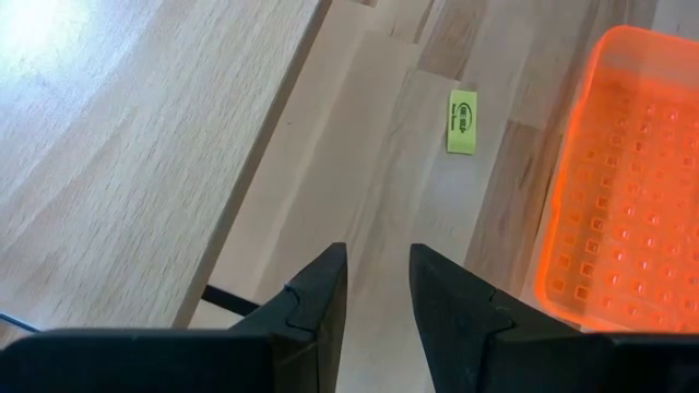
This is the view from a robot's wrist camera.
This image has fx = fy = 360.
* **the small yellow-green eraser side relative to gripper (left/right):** right
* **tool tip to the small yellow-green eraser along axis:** 19.5 cm
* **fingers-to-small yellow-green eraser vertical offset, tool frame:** up 3.5 cm
